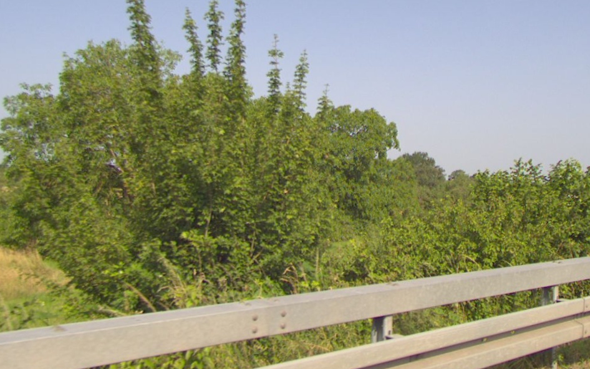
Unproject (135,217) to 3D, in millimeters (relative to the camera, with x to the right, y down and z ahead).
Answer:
(-1933, 390, 7655)

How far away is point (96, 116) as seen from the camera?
7586 mm

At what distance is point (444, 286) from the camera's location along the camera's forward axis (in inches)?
375

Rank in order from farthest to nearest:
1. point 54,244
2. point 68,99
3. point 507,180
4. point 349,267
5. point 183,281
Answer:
point 68,99 → point 507,180 → point 349,267 → point 54,244 → point 183,281

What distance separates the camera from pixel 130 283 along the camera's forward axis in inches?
277

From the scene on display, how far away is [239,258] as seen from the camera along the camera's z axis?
7.01 meters

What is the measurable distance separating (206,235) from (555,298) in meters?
7.01

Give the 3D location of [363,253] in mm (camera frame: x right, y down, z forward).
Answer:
(975, 949, 8706)

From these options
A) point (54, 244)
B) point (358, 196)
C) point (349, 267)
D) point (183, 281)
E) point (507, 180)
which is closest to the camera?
point (183, 281)

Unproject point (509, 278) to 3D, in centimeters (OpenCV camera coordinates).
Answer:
(368, 155, 1041)

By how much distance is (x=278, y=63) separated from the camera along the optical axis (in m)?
6.57

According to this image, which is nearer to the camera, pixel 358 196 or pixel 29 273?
pixel 29 273

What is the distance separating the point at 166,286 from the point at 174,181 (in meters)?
1.23

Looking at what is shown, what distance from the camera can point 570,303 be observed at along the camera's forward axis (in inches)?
438

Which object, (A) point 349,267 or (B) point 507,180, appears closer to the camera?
(A) point 349,267

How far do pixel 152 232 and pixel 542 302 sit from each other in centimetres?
696

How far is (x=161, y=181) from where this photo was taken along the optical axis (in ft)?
24.1

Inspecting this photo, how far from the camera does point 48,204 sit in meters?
7.44

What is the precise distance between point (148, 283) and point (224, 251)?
3.08ft

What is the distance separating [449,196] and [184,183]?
6.07 meters

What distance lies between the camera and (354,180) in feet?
210

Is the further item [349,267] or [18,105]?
[18,105]

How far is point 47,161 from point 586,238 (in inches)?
365
